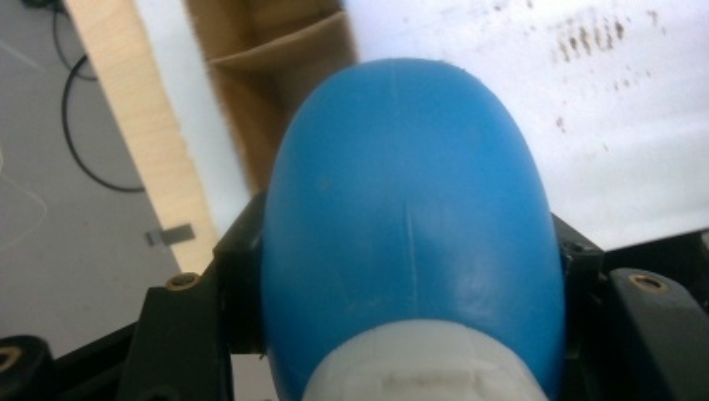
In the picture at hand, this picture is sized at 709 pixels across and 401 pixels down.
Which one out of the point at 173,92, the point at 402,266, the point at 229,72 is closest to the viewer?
the point at 402,266

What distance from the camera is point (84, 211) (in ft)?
3.853

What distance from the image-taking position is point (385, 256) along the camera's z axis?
0.065m

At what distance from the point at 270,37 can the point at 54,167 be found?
1148 mm

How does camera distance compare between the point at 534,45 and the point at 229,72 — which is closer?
the point at 229,72

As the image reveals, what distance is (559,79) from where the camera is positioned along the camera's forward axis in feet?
1.251

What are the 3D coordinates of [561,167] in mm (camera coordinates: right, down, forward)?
(230, -37, 404)

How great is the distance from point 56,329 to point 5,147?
65.7 cm

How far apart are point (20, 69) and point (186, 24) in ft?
3.489

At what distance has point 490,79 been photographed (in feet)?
1.264

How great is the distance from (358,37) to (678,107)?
0.346m

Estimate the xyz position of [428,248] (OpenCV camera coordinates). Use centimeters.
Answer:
(1.3, 0.8, 6.5)

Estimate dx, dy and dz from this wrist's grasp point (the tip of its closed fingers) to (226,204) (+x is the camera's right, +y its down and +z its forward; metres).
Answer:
(-0.168, -0.003, 0.334)

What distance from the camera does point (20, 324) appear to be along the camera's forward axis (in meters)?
1.303

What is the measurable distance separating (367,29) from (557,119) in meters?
0.227

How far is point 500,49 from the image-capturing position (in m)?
0.378

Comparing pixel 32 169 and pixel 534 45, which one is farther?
pixel 32 169

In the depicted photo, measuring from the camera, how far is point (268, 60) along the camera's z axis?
0.931ft

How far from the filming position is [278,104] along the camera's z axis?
372mm

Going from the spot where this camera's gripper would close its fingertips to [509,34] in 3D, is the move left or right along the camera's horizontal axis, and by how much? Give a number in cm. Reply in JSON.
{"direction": "right", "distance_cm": 15.0}

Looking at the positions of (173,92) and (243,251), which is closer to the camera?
(243,251)

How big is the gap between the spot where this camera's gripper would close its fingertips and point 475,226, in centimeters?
4.9

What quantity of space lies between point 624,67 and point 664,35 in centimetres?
4.5

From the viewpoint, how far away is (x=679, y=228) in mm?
413

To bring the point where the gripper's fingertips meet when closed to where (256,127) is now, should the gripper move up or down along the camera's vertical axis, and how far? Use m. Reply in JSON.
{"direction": "up", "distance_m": 0.067}

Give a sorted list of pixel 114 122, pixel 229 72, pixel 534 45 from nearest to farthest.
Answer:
1. pixel 229 72
2. pixel 534 45
3. pixel 114 122

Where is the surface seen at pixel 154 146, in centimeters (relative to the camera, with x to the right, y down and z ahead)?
(-24.8, -6.8, 44.7)
